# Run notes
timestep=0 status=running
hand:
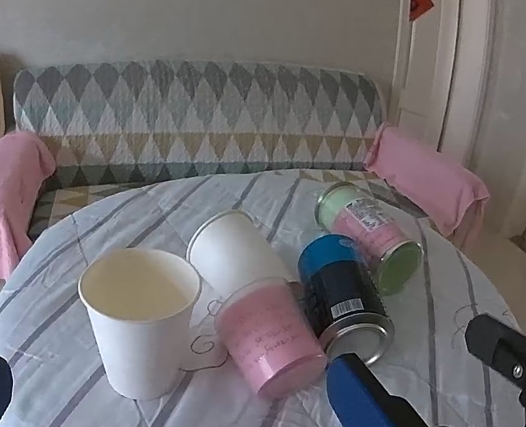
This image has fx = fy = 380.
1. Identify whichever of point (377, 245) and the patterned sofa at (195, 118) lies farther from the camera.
Probably the patterned sofa at (195, 118).
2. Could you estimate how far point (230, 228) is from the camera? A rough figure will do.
33cm or so.
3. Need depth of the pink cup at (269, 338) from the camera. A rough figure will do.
24cm from the camera.
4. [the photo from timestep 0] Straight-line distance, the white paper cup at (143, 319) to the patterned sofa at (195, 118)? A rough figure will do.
The distance is about 129cm.
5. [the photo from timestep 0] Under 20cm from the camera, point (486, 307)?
no
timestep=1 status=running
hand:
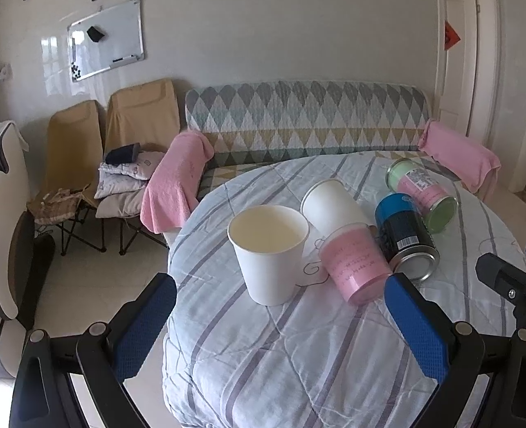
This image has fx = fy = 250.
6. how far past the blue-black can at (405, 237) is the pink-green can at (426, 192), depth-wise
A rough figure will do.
Around 7cm, I think.
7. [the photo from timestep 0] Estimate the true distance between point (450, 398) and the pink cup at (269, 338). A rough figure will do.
About 18cm apart.
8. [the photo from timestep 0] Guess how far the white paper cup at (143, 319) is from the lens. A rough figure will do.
That's 19cm.
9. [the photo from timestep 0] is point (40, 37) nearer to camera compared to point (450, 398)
no
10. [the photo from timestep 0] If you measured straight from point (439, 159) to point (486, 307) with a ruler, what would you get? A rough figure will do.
Approximately 120cm.
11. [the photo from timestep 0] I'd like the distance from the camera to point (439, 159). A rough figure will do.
Looks like 144cm.
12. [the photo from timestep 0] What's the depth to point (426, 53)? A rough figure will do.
253cm.
